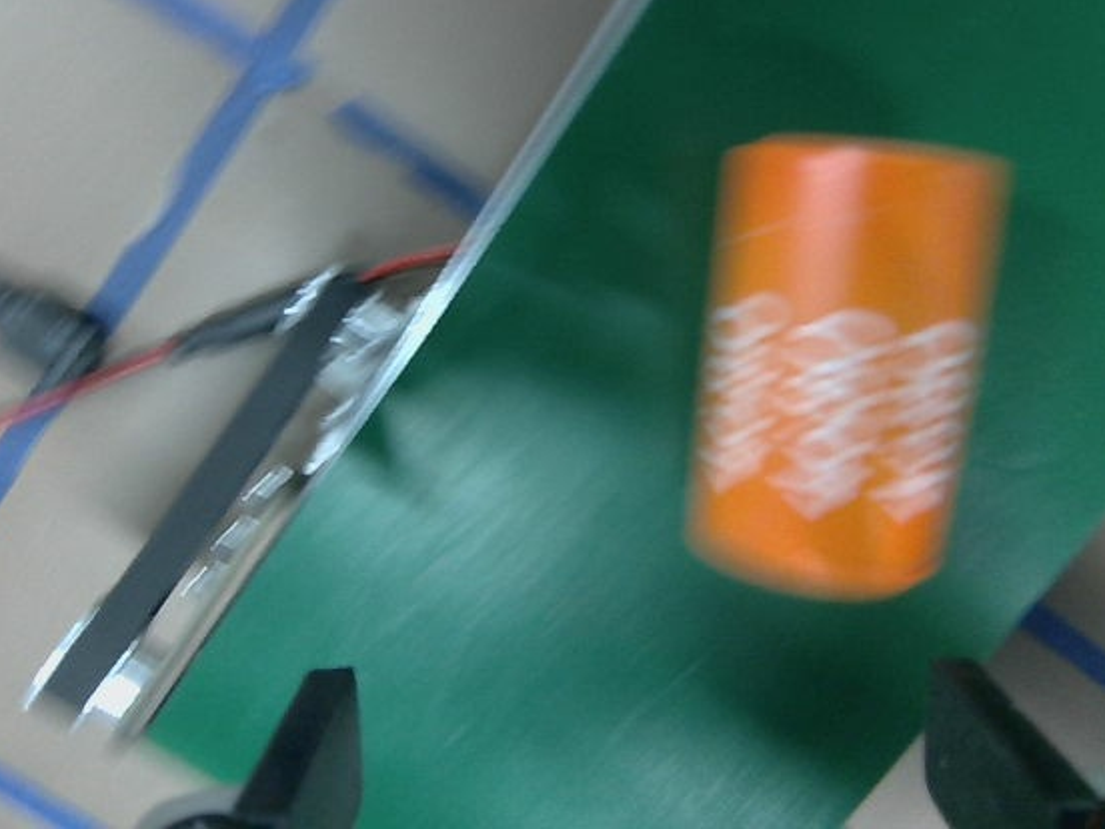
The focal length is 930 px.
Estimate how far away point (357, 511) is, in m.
0.204
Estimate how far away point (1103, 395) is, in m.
0.205
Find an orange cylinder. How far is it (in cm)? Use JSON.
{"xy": [857, 247], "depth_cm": 17.6}
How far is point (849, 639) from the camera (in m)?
0.213
